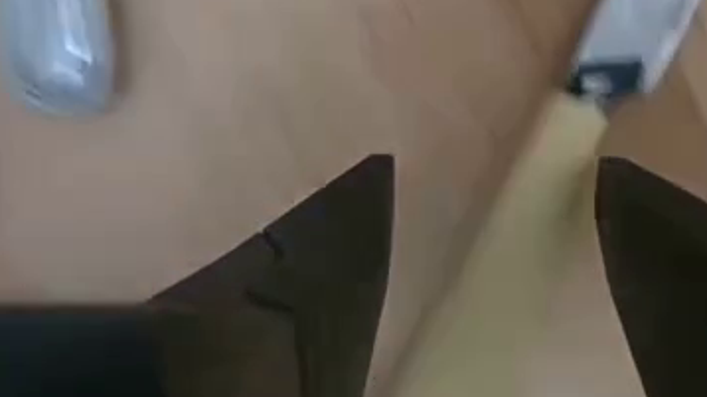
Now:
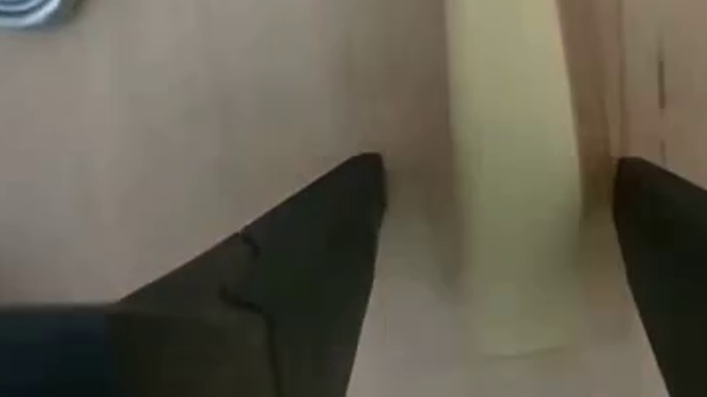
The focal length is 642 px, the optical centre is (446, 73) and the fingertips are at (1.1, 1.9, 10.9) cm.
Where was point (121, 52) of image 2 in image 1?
[173, 100]
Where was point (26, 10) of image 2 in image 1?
[85, 96]
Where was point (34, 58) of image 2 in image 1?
[102, 131]
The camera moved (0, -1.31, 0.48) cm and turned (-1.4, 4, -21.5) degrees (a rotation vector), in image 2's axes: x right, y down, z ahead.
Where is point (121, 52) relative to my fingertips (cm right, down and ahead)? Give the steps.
Same point in image 1: (173, 100)
Lens distortion: small
Corrected for the turn = (173, 100) rotated by (1.4, -4, 21.5) degrees = (131, -29)
Shift in y = -29 - 52 = -81 px
Pixels from centre = -29 - 73 = -102 px
Depth = (focal length * move down - pixels from centre * move ahead) / shift = (642 * (-1.31) - (-102) * 0.48) / (-81) = (-841.02 - (-48.96)) / (-81) = -792.06 / (-81) = 9.8 cm
Right of the camera = (x - centre x) * depth / focal length = (121 - 446) * 9.8 / 642 = -5.0 cm
Down from the camera = (y - centre y) * depth / focal length = (52 - 73) * 9.8 / 642 = -0.3 cm
Offset = (right, down, depth) - fingertips = (-5.0, -0.3, 9.8) - (1.1, 1.9, 10.9) = (-6.1, -2.2, -1.1) cm
If I closed now, would that point be between the fingertips? no
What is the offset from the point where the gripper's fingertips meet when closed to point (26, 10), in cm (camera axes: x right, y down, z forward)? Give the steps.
Same point in image 1: (85, 96)
Lens distortion: small
Corrected for the turn = (85, 96) rotated by (1.4, -4, 21.5) degrees = (44, -67)
Shift in y = -67 - 10 = -77 px
Pixels from centre = -67 - 73 = -140 px
Depth = (focal length * move down - pixels from centre * move ahead) / shift = (642 * (-1.31) - (-140) * 0.48) / (-77) = (-841.02 - (-67.2)) / (-77) = -773.82 / (-77) = 10.0 cm
Right of the camera = (x - centre x) * depth / focal length = (26 - 446) * 10.0 / 642 = -6.5 cm
Down from the camera = (y - centre y) * depth / focal length = (10 - 73) * 10.0 / 642 = -1.0 cm
Offset = (right, down, depth) - fingertips = (-6.5, -1.0, 10.0) - (1.1, 1.9, 10.9) = (-7.6, -2.9, -0.9) cm
If I closed now, would that point be between the fingertips? no
